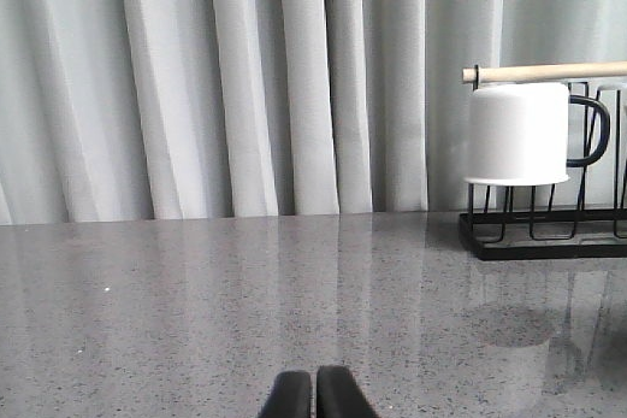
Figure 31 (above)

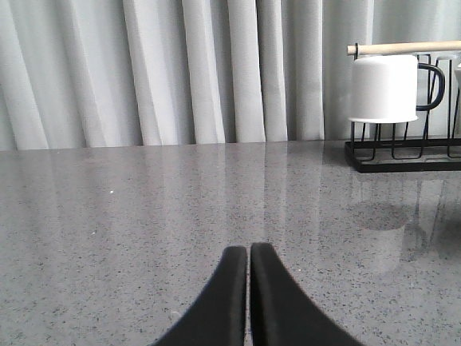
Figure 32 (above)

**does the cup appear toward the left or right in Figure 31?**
right

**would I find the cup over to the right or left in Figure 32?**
right

